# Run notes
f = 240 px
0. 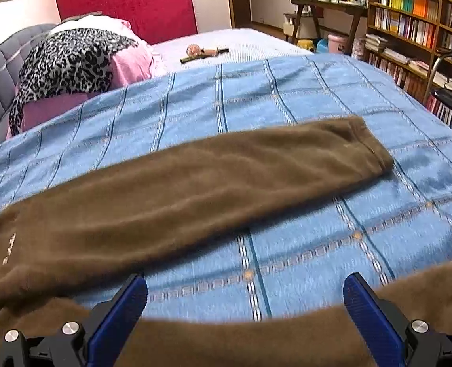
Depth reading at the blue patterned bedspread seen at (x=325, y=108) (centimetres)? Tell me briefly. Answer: It's about 46.2 cm away.
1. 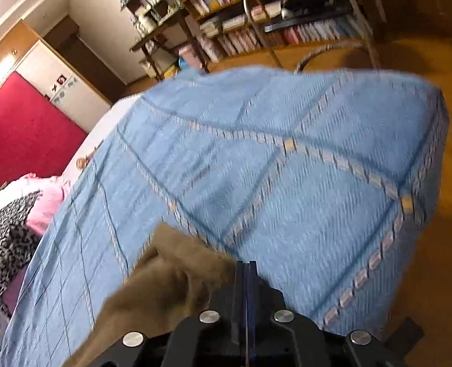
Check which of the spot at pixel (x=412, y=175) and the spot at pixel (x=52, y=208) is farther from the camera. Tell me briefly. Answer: The spot at pixel (x=52, y=208), by depth.
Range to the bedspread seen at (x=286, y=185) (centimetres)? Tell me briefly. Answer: About 22.0 cm from the camera.
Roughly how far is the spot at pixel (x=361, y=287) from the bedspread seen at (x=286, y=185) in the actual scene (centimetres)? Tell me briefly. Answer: About 11.4 cm, straight-line.
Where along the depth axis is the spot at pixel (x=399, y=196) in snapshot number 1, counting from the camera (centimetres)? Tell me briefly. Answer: Around 14.4 cm.
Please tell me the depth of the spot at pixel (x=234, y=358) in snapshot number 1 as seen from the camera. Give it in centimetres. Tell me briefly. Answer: That's 6.1 cm.
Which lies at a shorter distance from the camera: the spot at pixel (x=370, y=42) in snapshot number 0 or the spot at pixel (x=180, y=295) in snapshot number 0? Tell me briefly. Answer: The spot at pixel (x=180, y=295) in snapshot number 0.
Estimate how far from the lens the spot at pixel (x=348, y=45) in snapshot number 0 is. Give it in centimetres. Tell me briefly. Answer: The depth is 205.6 cm.
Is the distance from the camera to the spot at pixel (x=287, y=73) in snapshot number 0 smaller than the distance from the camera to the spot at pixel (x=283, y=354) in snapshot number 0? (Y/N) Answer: N
